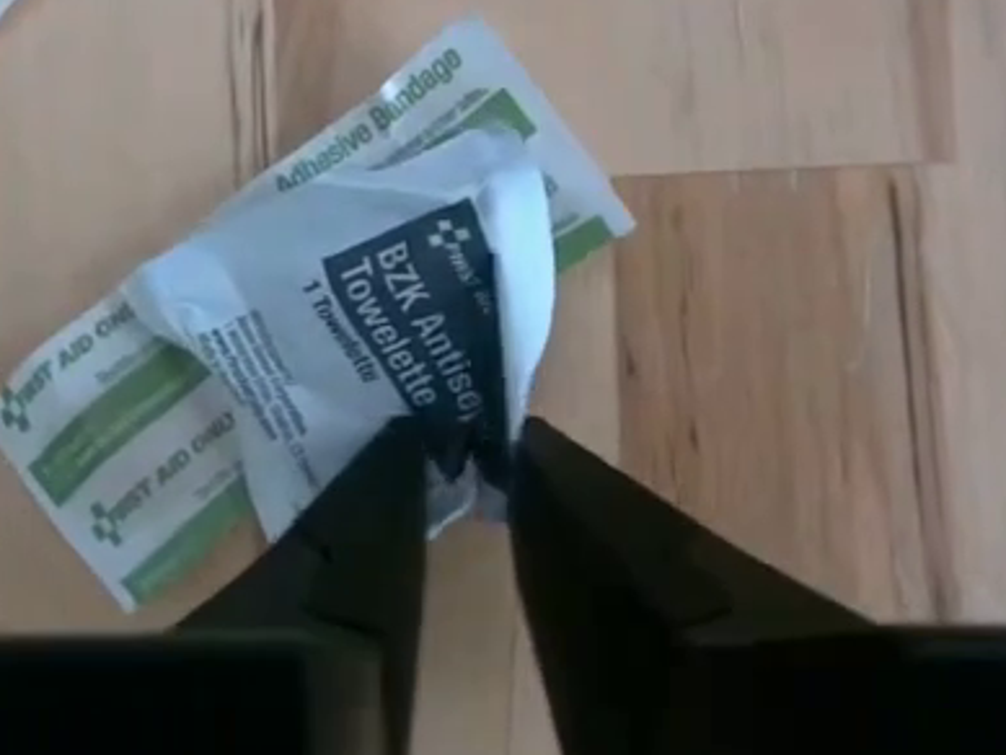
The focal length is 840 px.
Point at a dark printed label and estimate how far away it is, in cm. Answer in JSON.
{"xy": [412, 280], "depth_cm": 8.3}
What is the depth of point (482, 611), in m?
0.089
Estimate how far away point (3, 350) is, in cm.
9.2
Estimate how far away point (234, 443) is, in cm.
8.9
